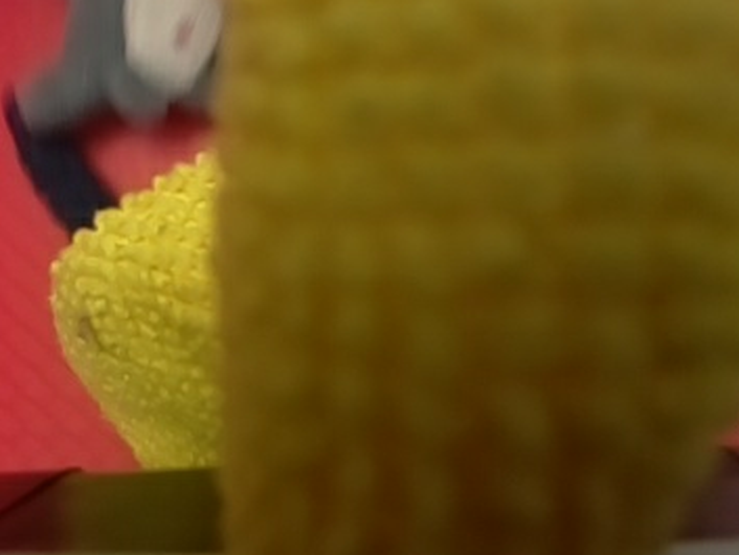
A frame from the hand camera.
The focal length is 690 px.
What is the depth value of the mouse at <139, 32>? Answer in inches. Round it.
7 in.
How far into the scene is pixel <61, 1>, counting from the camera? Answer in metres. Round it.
0.21 m.
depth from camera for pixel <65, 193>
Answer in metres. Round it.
0.20 m.
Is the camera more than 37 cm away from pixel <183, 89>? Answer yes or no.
No.
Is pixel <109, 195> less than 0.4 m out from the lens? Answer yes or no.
Yes.
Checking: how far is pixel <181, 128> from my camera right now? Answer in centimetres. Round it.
20 cm.
